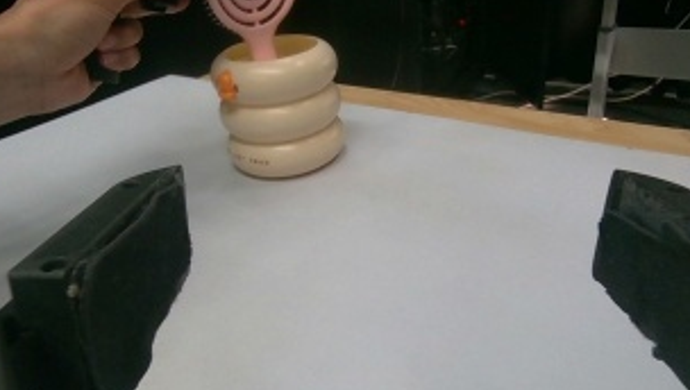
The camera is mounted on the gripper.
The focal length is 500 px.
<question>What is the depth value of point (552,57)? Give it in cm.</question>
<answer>~178.9 cm.</answer>
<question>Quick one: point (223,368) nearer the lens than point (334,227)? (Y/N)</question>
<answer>Y.</answer>
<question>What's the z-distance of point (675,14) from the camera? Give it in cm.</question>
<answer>~158.6 cm.</answer>
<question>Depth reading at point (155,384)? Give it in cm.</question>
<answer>~24.4 cm.</answer>
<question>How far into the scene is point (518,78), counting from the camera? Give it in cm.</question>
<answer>~188.5 cm.</answer>
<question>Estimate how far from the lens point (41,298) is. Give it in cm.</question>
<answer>~6.2 cm.</answer>
